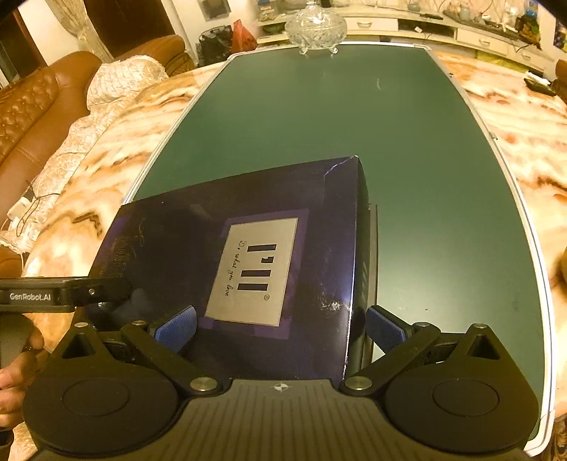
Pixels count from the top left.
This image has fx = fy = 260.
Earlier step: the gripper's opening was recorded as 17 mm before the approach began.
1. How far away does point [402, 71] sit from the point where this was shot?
412 millimeters or so.
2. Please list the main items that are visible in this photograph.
The photograph shows a black gripper, a large dark box-like object with a pale label, a green table surface, a glass bowl, brown seating with a pale cover, and part of a hand.
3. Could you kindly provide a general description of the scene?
A black gripper is positioned around a large, dark, glossy object with a pale label, above a table with a green surface and a marbled border. Brown upholstered seating with a pale cover stands to the left, and a glass bowl rests near the far end of the table. A pale cabinet or counter with assorted items is visible in the background.
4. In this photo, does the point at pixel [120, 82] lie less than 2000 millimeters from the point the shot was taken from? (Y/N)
Y
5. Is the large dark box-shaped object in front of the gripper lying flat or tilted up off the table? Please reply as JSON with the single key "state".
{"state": "tilted up"}
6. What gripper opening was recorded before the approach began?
The recorded gripper opening was 17 mm.
